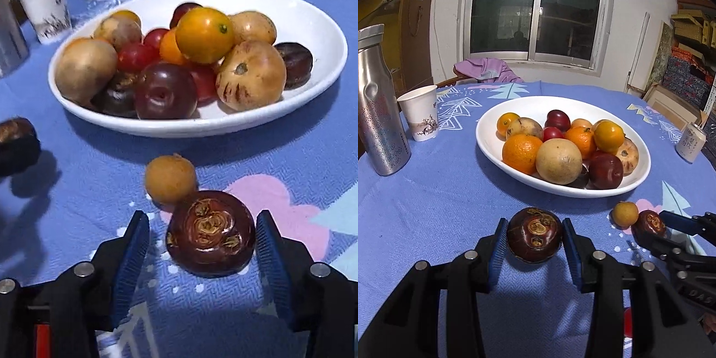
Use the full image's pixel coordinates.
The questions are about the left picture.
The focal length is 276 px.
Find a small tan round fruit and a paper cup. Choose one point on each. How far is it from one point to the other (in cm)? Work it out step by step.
Small tan round fruit: at (170, 179), depth ≈ 13.7 cm
Paper cup: at (45, 5), depth ≈ 28.4 cm
Offset in the image plane ≈ 27.9 cm
Depth offset = 28.4 - 13.7 = 14.7 cm
Distance = √(offset in the image plane² + depth offset²) = √(27.9² + 14.7²) = 31.5 cm
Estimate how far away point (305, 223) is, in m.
0.14
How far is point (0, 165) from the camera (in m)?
0.11
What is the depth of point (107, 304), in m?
0.07
